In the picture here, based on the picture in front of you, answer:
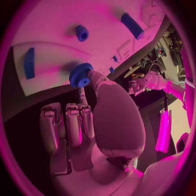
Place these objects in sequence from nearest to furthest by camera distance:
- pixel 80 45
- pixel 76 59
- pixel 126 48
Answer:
pixel 80 45
pixel 76 59
pixel 126 48

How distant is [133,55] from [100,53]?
0.261 meters

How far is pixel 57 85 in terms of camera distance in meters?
0.135

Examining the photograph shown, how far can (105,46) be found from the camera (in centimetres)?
10.3

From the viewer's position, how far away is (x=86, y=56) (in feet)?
0.355

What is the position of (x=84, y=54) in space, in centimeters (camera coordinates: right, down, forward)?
(-2.6, -7.4, 10.0)

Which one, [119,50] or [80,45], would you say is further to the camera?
[119,50]

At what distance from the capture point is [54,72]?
8.9cm

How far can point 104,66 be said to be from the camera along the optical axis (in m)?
0.206

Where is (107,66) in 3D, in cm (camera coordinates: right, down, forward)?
(4.5, -11.0, 22.0)

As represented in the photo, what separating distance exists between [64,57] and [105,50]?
9.7 cm

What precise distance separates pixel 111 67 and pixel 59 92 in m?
0.250

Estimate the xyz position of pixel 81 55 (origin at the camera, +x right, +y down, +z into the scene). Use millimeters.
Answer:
(-32, -71, 97)

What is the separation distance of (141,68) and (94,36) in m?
1.666

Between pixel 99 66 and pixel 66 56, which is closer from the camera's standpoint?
pixel 66 56

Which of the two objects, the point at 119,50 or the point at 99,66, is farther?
the point at 99,66

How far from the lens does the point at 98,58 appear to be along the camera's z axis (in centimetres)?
14.0

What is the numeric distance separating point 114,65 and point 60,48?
26.0cm

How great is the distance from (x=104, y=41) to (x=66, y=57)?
0.257ft

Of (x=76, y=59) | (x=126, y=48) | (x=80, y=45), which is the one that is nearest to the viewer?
(x=80, y=45)

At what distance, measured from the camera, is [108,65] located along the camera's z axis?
0.213 meters

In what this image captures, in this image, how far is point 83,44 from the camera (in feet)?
0.220

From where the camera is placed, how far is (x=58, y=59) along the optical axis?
7.2cm
